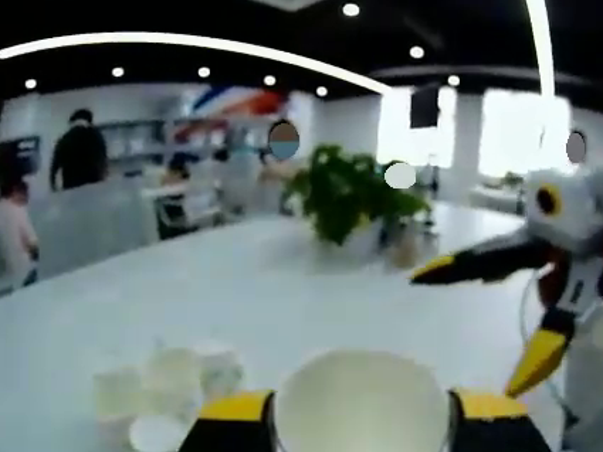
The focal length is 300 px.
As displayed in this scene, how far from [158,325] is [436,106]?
193.9cm

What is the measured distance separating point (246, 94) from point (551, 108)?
570.4cm

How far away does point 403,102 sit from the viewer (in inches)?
225.73

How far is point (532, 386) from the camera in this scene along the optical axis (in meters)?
0.117

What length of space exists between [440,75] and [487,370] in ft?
19.281

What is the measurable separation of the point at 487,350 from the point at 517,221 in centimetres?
132.5

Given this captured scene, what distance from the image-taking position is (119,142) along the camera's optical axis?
410.0 centimetres

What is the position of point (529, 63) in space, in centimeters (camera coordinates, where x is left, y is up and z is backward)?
(-309.0, 254.8, -297.1)

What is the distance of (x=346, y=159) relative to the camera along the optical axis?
81.2 centimetres

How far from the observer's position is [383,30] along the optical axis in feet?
11.589

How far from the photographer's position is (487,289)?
1.950ft

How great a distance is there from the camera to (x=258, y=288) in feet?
2.144

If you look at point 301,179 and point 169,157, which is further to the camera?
point 169,157

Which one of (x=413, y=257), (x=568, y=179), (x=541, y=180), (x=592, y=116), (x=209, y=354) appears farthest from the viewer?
(x=592, y=116)

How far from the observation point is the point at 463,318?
487mm

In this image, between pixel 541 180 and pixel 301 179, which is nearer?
pixel 541 180

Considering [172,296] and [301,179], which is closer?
[172,296]

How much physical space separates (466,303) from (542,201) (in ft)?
1.391

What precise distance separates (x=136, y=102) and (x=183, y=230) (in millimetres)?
3147

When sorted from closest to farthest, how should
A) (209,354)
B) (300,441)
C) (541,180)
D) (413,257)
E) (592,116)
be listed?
1. (300,441)
2. (541,180)
3. (209,354)
4. (413,257)
5. (592,116)

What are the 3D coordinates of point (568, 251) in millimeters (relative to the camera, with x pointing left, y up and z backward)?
(-206, -13, -168)

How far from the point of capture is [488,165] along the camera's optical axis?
4.679 m

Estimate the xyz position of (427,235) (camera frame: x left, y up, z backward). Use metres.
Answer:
(-0.333, -0.022, -0.753)
